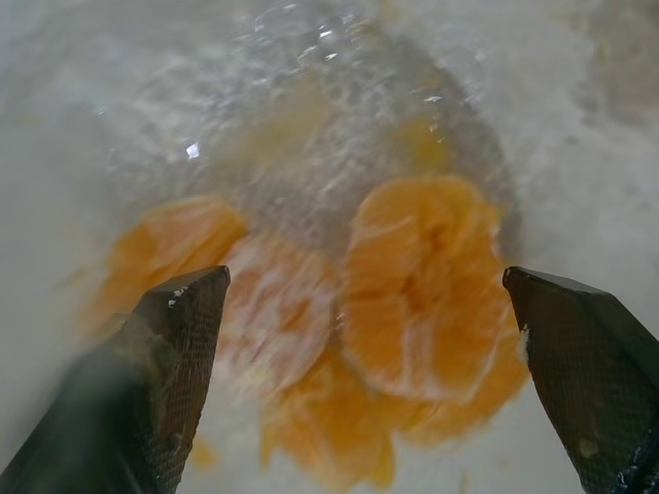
**How far is the surface at (73, 107) from me, looking through this camera? Use centimetres. Just the number.**
13.2

**What depth does the camera see the surface at (368, 445) at? Use centimetres. Just the number.**
12.8

**the depth at the surface at (67, 77)? Use centimetres. Just the number.**
13.1

**How much distance lies between the surface at (368, 445) and the surface at (67, 77), point to point? Use centimetres. Just the number.**
15.5

**I want to know how far the surface at (304, 352) is from the camera. Use centimetres. Just the number.**
12.7

**Need depth of the surface at (293, 302) from the camera. Use centimetres. Just the number.**
12.8

**What depth would a depth sensor at the camera report for the surface at (424, 93)? Use centimetres. Just the number.**
13.4

**Work out how far the surface at (415, 188) is from the camera's viewpoint. Use centimetres. Just the number.**
12.6

